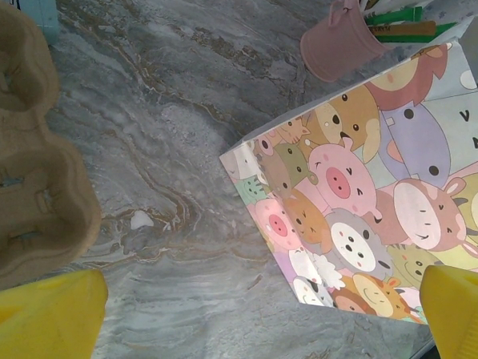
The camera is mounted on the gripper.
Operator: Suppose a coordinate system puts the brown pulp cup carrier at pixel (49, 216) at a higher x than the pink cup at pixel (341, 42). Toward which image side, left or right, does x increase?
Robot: left
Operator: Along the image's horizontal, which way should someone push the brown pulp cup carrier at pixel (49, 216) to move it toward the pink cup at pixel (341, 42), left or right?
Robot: right
